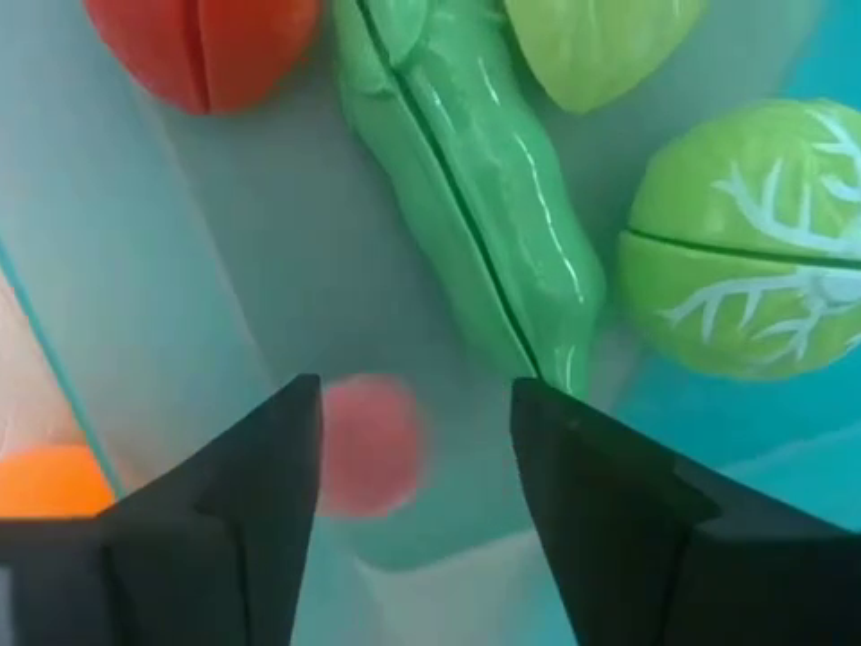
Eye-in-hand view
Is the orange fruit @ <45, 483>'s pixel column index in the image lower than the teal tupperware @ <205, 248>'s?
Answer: yes
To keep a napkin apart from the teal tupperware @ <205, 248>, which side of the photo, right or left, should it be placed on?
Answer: right
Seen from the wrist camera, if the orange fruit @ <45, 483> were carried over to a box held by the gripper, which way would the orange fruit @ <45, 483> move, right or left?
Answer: right
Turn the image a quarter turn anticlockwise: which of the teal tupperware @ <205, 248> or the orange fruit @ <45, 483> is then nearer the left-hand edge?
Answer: the teal tupperware
